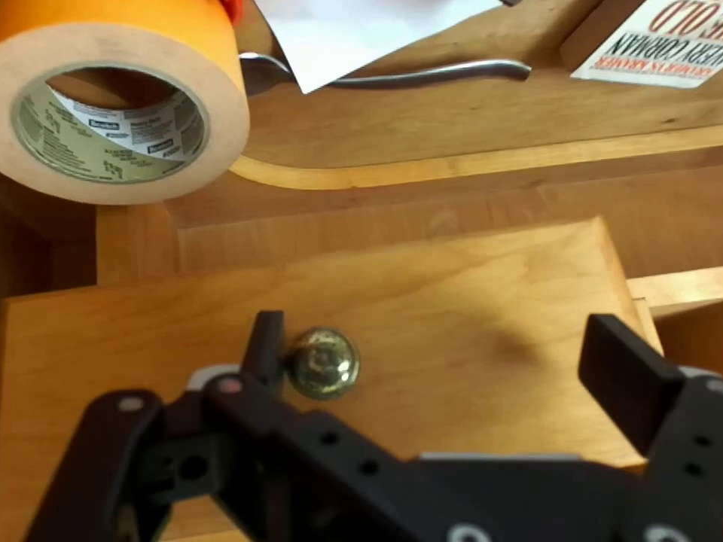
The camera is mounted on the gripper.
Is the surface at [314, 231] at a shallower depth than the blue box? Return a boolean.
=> I can't find the blue box in this picture.
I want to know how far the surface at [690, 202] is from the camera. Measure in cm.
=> 50.1 cm from the camera.
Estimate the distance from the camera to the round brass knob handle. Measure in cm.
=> Its depth is about 16.7 cm.
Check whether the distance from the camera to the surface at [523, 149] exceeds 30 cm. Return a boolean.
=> True
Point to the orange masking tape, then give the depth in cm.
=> [98, 41], 19.3 cm
